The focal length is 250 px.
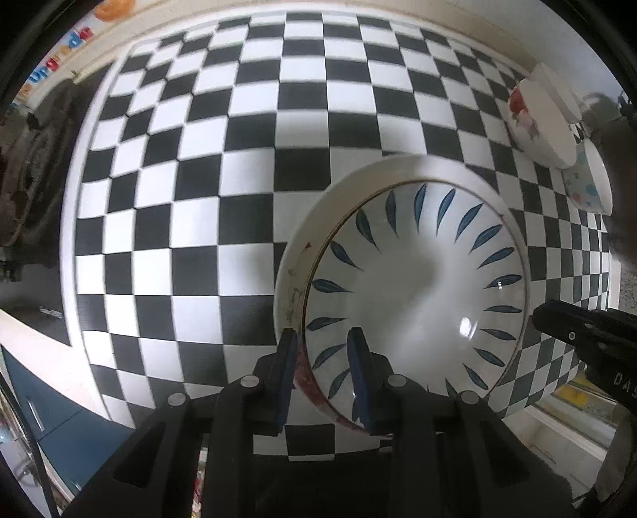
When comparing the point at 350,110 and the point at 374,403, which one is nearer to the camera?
the point at 374,403

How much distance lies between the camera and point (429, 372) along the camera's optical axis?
19.6cm

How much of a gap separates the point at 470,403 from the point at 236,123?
0.905 ft

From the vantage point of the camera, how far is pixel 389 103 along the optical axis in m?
0.216

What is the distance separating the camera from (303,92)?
20.9cm

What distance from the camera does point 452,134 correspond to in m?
0.223

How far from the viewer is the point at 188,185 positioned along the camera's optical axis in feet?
0.662

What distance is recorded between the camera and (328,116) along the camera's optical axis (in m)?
0.211

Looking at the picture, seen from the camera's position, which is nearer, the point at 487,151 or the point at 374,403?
the point at 374,403

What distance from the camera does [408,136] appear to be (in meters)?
0.218

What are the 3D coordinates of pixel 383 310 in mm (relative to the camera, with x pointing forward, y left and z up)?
(201, -57, -35)

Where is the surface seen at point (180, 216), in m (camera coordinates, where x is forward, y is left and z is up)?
(0.202, 0.131, 0.051)

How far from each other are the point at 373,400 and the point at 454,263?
0.583ft

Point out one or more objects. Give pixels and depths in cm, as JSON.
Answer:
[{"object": "black-and-white checkered tabletop", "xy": [199, 191], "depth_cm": 20.3}, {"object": "bigger plain white plate", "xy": [295, 259], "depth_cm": 16.8}]

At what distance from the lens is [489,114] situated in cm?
22.8

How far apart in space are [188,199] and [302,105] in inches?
5.83

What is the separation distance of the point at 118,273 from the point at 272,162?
0.203 metres
